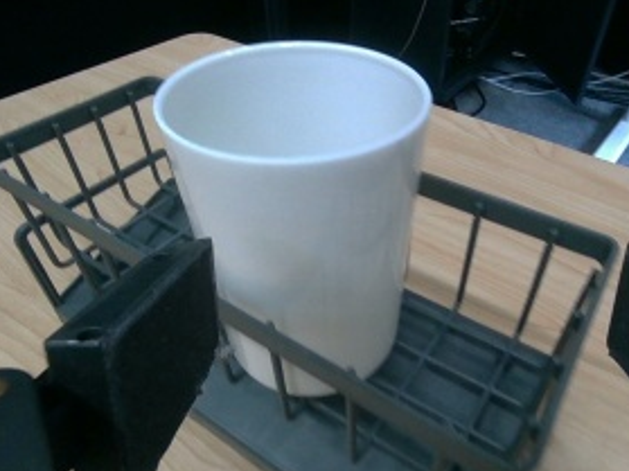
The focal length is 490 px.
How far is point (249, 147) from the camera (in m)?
0.165
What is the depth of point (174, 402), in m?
0.076
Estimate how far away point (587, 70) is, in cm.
147.4
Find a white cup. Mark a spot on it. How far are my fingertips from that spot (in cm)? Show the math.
Where the fingertips would meet: at (403, 273), depth: about 11.2 cm
White cup: at (294, 118), depth: about 16.8 cm
Forward = object depth - fingertip depth = 16.8 - 11.2 = 5.6 cm
Right of the fingertips: about -3.3 cm
Down from the fingertips: about -5.0 cm
Total distance = sqrt(forward^2 + right^2 + down^2) = sqrt(5.6^2 + (-3.3)^2 + (-5.0)^2) = 8.2 cm
